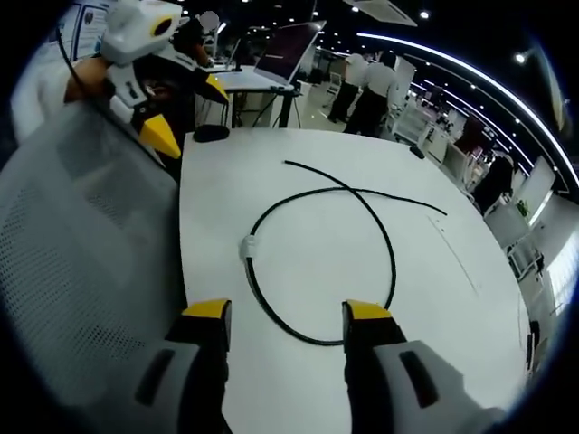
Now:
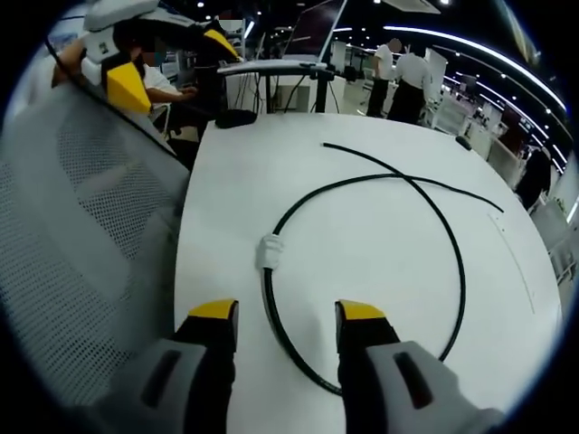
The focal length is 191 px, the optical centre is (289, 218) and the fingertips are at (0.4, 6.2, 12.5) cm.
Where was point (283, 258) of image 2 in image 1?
[260, 250]
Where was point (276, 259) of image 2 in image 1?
[255, 252]
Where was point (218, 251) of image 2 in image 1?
[211, 247]
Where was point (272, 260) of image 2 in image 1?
[252, 253]
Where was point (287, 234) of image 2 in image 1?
[260, 234]
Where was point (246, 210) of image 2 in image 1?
[228, 216]
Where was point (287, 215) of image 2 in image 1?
[260, 219]
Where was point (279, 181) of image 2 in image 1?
[248, 192]
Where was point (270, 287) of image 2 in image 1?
[252, 271]
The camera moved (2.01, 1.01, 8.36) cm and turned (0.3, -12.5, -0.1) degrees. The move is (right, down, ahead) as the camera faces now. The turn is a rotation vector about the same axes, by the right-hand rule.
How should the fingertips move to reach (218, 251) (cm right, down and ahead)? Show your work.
In image 1: (211, 247)
Lens distortion: small
With the camera's turn undone = (211, 247) rotated by (-0.3, 12.5, 0.1) degrees = (256, 246)
Parallax in x = 256 - 218 = 38 px
Pixels from centre = 256 - 289 = -33 px
Depth = (focal length · move right - pixels from centre · move ahead) / parallax = (191 · 2.01 - (-33) · 8.36) / 38 = (383.91 - (-275.88)) / 38 = 659.79 / 38 = 17.4 cm
Right of the camera ≈ -6.9 cm
Down from the camera ≈ 3.3 cm
From the fingertips = (right, down, depth) - fingertips = (-6.9, 3.3, 17.4) - (0.4, 6.2, 12.5) = (-7.3, -2.9, 4.9) cm
If I closed now, would that point be between the fingertips? no
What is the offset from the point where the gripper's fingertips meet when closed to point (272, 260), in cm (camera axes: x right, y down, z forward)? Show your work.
In image 1: (252, 253)
Lens distortion: too large to triangulate
Depth by eye ≈ 16.9 cm
Right of the camera ≈ -1.5 cm
Down from the camera ≈ 3.9 cm
From the fingertips = (right, down, depth) - fingertips = (-1.5, 3.9, 16.9) - (0.4, 6.2, 12.5) = (-1.9, -2.3, 4.4) cm
If I closed now, would that point be between the fingertips? no
